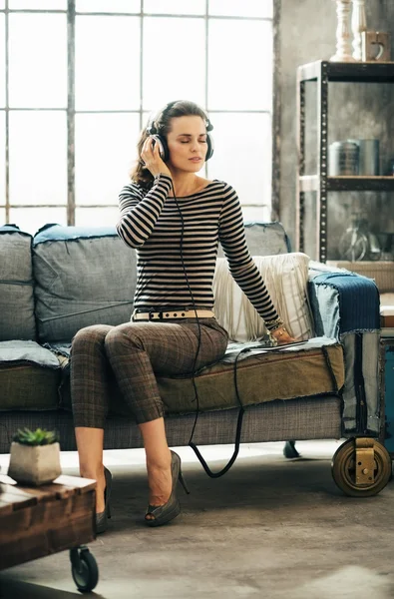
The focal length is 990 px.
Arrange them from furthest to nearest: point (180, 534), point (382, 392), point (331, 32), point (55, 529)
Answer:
point (331, 32), point (382, 392), point (180, 534), point (55, 529)

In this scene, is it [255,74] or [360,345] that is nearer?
[360,345]

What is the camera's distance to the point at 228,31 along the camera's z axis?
15.9 feet

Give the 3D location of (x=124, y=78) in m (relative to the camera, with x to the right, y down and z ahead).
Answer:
(-0.35, -1.06, 4.76)

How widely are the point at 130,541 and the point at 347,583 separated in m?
0.66

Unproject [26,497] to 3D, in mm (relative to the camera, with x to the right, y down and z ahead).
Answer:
(-391, 454, 2270)

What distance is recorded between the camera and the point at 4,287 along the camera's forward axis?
143 inches

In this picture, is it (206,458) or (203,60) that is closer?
(206,458)

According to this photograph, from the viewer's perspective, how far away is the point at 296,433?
3264mm

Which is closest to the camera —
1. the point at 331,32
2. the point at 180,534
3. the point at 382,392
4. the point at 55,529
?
the point at 55,529

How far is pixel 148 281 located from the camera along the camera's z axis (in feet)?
10.5

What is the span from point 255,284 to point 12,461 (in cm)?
125

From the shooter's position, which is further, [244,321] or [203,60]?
[203,60]

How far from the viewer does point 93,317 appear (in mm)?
3686

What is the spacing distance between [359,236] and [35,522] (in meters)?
2.85

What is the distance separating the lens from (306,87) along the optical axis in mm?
4848

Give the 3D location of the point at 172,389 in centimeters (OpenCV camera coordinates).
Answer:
(-8, 28, 308)

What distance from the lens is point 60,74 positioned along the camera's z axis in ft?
15.4

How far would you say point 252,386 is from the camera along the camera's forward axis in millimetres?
3166

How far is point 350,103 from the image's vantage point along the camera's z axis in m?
4.87

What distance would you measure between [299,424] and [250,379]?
0.25 meters

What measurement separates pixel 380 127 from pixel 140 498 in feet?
8.02

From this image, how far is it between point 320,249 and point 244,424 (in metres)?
1.43
